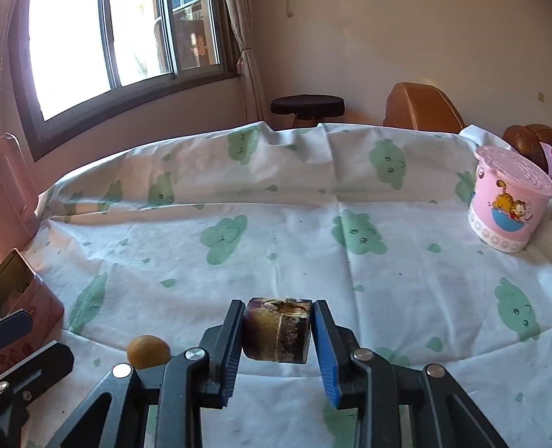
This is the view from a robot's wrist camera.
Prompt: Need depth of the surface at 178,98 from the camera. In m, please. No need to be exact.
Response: About 1.44 m.

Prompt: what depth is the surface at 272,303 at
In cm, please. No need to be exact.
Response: About 11 cm.

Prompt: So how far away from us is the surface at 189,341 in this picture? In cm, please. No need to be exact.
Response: About 15 cm.

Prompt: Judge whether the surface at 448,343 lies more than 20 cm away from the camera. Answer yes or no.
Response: No.

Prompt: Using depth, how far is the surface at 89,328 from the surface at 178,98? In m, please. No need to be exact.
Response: About 1.68 m.

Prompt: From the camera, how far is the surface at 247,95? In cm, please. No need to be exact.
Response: About 201 cm.

